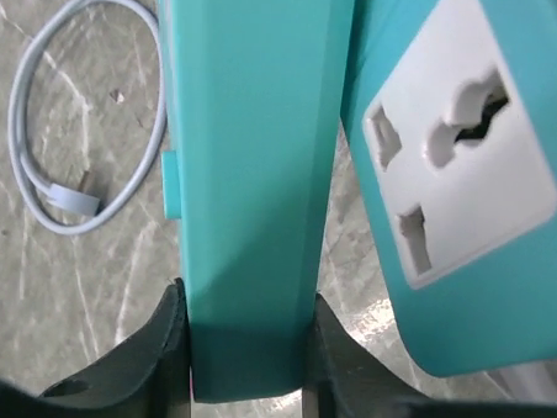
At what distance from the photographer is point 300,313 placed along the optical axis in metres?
0.12

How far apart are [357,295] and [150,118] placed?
0.21m

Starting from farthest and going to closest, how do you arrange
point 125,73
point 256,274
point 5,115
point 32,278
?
point 5,115 > point 32,278 > point 125,73 > point 256,274

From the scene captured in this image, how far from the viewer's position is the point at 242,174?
4.05 inches

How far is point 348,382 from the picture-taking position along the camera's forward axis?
0.08 meters

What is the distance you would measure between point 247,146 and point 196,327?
4.6 cm

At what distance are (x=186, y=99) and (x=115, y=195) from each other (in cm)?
29.8

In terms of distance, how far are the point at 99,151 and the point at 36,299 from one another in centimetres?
14.0

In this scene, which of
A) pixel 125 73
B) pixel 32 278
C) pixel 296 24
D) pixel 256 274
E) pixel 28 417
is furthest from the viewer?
pixel 32 278

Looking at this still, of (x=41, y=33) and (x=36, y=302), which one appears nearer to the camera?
(x=36, y=302)

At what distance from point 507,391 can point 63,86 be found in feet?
1.34

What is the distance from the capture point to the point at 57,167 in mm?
417

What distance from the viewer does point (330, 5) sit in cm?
9.0

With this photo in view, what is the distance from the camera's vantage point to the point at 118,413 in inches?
2.53

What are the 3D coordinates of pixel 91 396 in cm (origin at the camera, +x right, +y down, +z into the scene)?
(-2.7, 2.7, 6.8)

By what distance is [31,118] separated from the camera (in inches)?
17.54

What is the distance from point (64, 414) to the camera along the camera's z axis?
1.89 inches

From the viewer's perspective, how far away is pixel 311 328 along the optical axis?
0.12 meters

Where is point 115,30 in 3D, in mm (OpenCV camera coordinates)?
(-132, -145, 401)

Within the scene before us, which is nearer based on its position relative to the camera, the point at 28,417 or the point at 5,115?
the point at 28,417

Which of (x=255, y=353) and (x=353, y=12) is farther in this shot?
(x=255, y=353)

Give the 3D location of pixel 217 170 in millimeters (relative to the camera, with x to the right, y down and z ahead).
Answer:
(-13, -8, 102)
